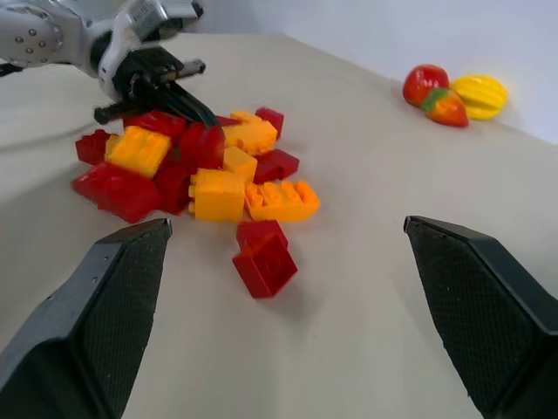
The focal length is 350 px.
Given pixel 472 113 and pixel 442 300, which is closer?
pixel 442 300

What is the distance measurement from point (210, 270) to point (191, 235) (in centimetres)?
3.8

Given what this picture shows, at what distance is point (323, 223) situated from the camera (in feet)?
0.966

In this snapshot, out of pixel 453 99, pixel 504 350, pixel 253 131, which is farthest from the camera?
pixel 453 99

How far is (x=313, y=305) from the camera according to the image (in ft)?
0.731

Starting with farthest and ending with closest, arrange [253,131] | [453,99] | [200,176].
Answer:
[453,99]
[253,131]
[200,176]

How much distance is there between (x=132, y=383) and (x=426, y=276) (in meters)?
0.076

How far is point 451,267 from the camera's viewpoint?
0.260 ft

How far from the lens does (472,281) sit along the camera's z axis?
71 mm

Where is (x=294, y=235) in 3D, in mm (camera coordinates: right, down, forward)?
(17, 22, 276)

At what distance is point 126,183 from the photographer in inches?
9.79

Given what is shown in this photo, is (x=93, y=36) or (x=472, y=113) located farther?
(x=472, y=113)

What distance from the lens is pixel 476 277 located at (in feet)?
0.230

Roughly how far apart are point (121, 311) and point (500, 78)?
27.39 inches

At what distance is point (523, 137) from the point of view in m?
0.550

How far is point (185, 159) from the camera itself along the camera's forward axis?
278mm

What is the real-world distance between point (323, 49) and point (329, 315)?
2.402 ft

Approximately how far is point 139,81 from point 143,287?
10.91 inches

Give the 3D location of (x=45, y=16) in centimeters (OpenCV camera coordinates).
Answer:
(-19.5, -16.4, 29.3)

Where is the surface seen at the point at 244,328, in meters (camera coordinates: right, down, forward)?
(-0.017, 0.071, 0.203)

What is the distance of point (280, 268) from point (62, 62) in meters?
0.295

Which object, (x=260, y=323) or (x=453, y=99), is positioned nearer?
(x=260, y=323)

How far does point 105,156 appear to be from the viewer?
291 millimetres
